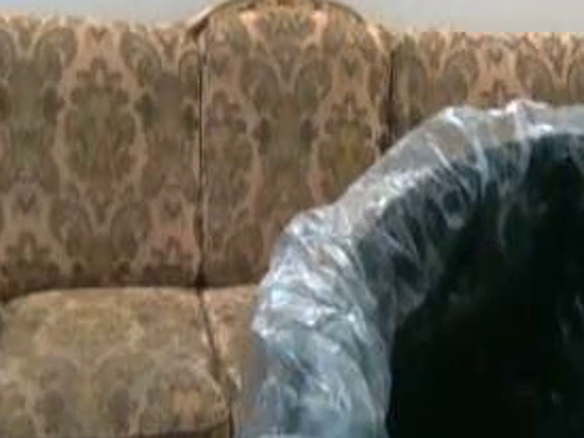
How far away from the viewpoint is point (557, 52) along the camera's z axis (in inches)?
81.04

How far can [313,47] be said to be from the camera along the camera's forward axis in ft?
6.257

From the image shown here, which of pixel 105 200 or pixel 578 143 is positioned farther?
pixel 105 200

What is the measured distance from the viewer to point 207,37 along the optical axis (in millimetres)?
1875

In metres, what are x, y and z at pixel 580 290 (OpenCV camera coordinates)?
(0.109, 0.021, 0.270)

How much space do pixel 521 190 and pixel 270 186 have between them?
1.614 m

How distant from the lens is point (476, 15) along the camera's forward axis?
2.312 m

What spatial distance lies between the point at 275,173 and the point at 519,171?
1.620 m

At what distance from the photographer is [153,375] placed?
1315 mm

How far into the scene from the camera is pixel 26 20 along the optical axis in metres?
1.735

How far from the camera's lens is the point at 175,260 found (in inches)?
70.85

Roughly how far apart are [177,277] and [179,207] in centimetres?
13.9

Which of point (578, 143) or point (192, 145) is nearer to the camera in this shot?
point (578, 143)

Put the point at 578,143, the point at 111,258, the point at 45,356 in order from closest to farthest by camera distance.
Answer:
the point at 578,143
the point at 45,356
the point at 111,258

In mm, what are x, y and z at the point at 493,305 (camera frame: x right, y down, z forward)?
(76, 25, 269)

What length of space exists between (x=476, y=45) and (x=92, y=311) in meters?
1.204

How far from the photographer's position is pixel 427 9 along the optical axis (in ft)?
7.442

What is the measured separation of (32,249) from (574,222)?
162.5cm

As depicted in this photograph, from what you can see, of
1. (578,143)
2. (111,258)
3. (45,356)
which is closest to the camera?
(578,143)

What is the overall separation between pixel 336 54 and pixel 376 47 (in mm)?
122

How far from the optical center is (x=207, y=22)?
1.956 m

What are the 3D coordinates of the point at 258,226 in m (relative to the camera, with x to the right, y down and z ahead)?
(-0.098, 0.015, 1.850)
